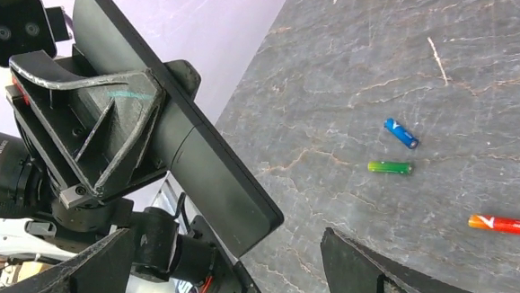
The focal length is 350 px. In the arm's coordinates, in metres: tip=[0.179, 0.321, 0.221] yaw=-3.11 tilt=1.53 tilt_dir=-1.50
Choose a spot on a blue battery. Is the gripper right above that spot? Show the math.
Blue battery: at (391, 125)
Where the gripper would land: (244, 244)
Error right in the picture: about 0.021 m
Error up in the picture: about 0.182 m
Picture right, in the arm's axes = (cos(yaw), sin(yaw)) = (cos(-3.11), sin(-3.11)) = (-1.000, -0.032)
Picture up, in the arm's axes = (-sin(yaw), cos(yaw)) = (0.032, -1.000)
Move = error right * picture right + error up * picture up = 0.021 * (-1.000, -0.032) + 0.182 * (0.032, -1.000) = (-0.015, -0.183) m
Target = tip + move = (0.179, 0.321) + (-0.015, -0.183) = (0.164, 0.138) m
Length of the move = sqrt((-0.015)^2 + (-0.183)^2) = 0.184 m
Lined up (within 0.02 m)? 0.184 >= 0.02, so no
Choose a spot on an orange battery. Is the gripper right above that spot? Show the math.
Orange battery: at (480, 222)
Where the gripper would land: (244, 244)
Error right in the picture: about 0.051 m
Error up in the picture: about 0.057 m
Picture right, in the arm's axes = (cos(yaw), sin(yaw)) = (cos(-3.11), sin(-3.11)) = (-1.000, -0.032)
Picture up, in the arm's axes = (-sin(yaw), cos(yaw)) = (0.032, -1.000)
Move = error right * picture right + error up * picture up = 0.051 * (-1.000, -0.032) + 0.057 * (0.032, -1.000) = (-0.049, -0.059) m
Target = tip + move = (0.179, 0.321) + (-0.049, -0.059) = (0.130, 0.262) m
Length of the move = sqrt((-0.049)^2 + (-0.059)^2) = 0.077 m
Lined up (within 0.02 m)? 0.077 >= 0.02, so no
